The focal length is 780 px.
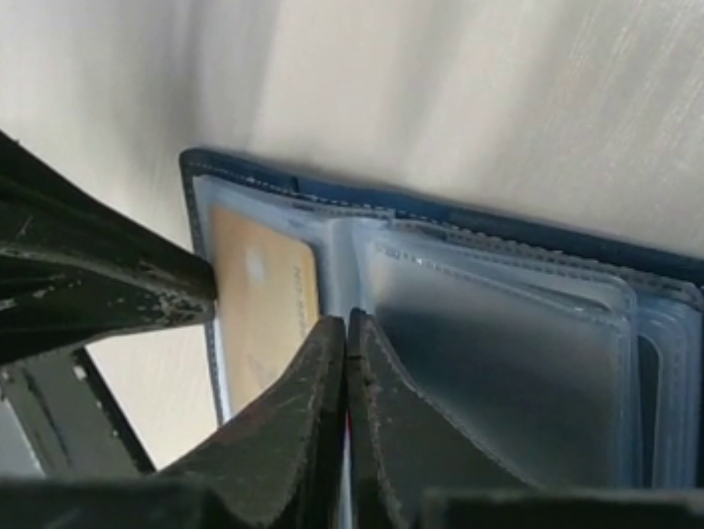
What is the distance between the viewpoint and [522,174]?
0.123 m

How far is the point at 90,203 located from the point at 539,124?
0.117 m

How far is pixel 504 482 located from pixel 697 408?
0.152ft

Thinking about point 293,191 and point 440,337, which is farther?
point 293,191

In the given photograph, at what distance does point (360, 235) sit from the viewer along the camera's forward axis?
0.157m

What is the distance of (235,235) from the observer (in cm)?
19.5

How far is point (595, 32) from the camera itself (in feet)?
0.348

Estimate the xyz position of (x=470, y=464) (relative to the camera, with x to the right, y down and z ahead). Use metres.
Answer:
(0.012, 0.021, 0.081)

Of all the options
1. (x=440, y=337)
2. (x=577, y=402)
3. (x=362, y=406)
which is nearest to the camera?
(x=362, y=406)

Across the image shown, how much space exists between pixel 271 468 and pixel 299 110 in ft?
0.336

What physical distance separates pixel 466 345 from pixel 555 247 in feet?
0.091

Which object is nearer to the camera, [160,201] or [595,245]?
[595,245]

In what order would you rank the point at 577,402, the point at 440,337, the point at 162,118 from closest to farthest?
the point at 577,402, the point at 440,337, the point at 162,118

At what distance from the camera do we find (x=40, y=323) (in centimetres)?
20.2

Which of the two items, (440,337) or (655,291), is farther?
(440,337)

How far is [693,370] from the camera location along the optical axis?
10.7 centimetres

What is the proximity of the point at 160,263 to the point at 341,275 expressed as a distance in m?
0.057

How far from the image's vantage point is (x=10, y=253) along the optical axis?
172 mm

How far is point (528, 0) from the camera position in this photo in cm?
11.4

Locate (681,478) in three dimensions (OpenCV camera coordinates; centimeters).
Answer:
(4.8, 3.1, 11.5)

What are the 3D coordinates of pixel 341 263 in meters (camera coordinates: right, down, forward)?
(-0.002, 0.000, 0.162)

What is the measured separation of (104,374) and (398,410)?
9.91 inches

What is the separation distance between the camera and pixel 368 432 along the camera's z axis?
0.091 meters
